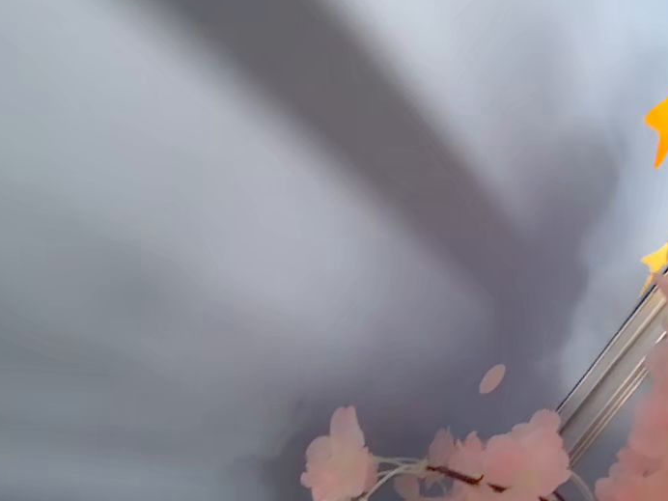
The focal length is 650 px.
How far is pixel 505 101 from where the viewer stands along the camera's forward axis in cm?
29.0

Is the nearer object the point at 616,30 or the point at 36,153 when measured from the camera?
the point at 36,153

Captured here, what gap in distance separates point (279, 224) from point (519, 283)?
18.3 cm

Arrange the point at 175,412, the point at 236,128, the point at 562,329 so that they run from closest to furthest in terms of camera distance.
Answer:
the point at 236,128 → the point at 175,412 → the point at 562,329

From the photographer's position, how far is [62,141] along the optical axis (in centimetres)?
19.1

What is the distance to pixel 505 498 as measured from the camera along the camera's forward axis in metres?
0.282

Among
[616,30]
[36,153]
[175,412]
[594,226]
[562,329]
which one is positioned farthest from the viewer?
[562,329]

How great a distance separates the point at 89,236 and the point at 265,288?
7.2cm

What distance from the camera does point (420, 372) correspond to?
1.183ft

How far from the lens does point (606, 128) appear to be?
0.350 metres

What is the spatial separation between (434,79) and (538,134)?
0.268 ft

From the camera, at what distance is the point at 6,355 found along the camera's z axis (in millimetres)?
211

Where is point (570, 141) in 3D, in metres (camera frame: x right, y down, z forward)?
(0.121, -0.050, 0.335)

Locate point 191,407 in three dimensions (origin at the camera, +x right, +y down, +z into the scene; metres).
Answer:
(-0.058, 0.062, 0.270)

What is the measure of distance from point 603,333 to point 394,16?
1.152 ft

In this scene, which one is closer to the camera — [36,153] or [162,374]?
[36,153]

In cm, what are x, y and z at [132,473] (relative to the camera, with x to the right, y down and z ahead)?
(-8.3, 8.8, 27.0)

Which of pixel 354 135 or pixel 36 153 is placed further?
pixel 354 135

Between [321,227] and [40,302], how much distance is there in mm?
102

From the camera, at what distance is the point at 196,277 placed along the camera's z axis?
239 mm

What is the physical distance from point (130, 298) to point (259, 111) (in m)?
0.072

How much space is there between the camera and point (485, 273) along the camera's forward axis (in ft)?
1.145

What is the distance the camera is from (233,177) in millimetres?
228
